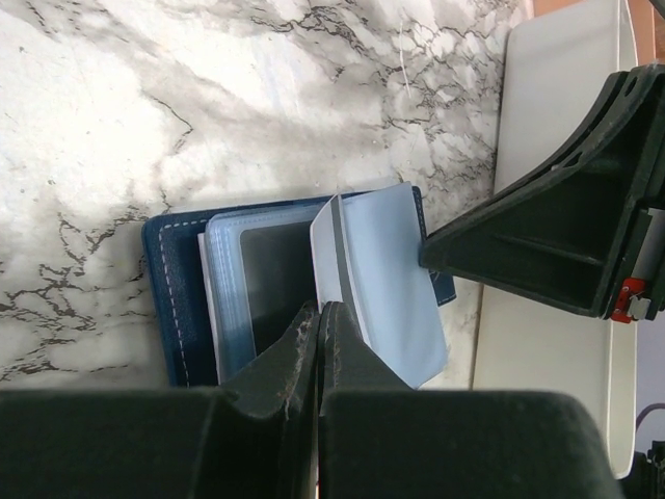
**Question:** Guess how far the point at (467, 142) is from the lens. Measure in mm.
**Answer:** About 294 millimetres.

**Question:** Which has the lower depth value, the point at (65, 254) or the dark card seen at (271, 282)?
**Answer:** The point at (65, 254).

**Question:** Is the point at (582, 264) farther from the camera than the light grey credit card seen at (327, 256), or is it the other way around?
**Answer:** The point at (582, 264).

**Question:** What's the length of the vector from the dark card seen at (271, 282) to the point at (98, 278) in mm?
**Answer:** About 48 millimetres.

